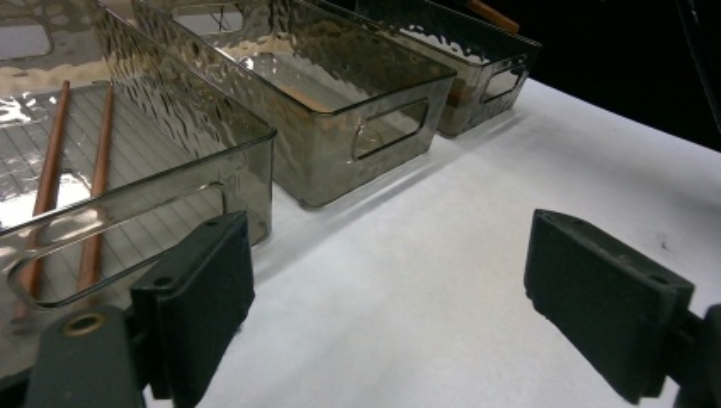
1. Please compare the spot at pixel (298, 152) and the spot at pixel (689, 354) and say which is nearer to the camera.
the spot at pixel (689, 354)
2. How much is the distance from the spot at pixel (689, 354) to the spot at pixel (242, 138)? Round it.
roughly 21 cm
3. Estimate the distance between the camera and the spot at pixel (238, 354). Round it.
roughly 18 cm
